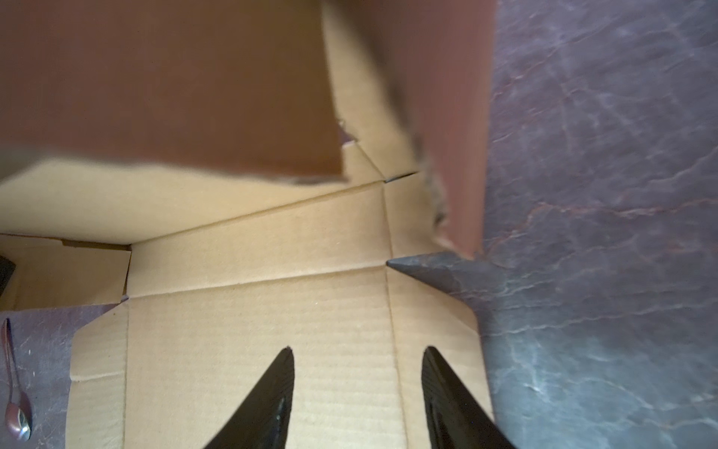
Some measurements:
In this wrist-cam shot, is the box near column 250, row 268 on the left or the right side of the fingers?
Left.
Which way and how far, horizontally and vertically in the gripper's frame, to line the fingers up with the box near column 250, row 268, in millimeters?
82 millimeters to the left, then 31 millimeters down.
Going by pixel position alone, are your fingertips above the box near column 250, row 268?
No.
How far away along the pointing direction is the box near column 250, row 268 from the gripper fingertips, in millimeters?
95 millimeters.
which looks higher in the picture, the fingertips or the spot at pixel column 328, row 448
The fingertips.
